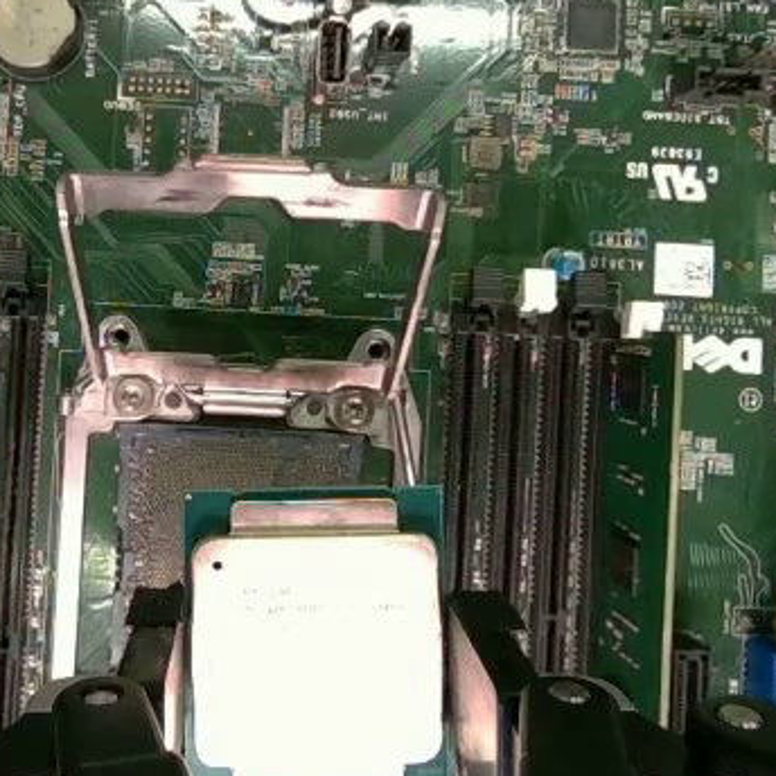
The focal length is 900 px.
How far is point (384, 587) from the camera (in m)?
0.138
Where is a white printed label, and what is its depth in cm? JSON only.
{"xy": [682, 262], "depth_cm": 19.4}
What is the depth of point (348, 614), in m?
0.138
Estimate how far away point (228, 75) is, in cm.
19.6
